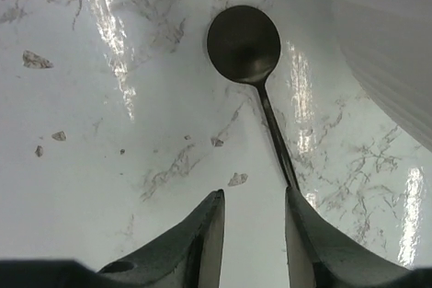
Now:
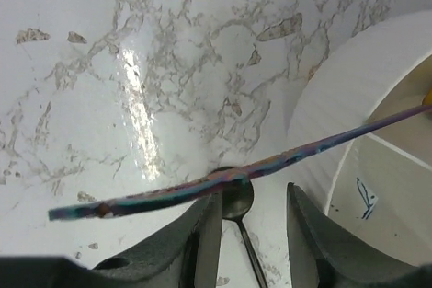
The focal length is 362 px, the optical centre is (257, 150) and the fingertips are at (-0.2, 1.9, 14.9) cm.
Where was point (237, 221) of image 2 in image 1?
[257, 87]
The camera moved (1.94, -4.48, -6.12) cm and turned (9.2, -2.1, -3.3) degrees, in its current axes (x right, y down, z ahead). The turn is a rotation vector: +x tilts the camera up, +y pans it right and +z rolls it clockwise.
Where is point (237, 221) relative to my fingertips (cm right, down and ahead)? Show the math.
Same point in image 1: (257, 87)
Lens distortion: small
With the camera's turn undone = (257, 87) rotated by (-9.2, 2.1, 3.3) degrees = (272, 146)
Shift in y = 146 - 221 = -75 px
Pixels from centre = 146 - 150 = -4 px
Depth = (focal length · move down - pixels from centre · move ahead) / shift = (362 · (-4.48) - (-4) · (-6.12)) / (-75) = (-1621.76 - 24.48) / (-75) = -1646.24 / (-75) = 21.9 cm
Right of the camera = (x - centre x) · depth / focal length = (237 - 257) · 21.9 / 362 = -1.2 cm
Down from the camera = (y - centre y) · depth / focal length = (221 - 150) · 21.9 / 362 = 4.3 cm
Offset = (right, down, depth) - fingertips = (-1.2, 4.3, 21.9) - (-0.2, 1.9, 14.9) = (-1.0, 2.4, 7.0) cm
Between the fingers? no
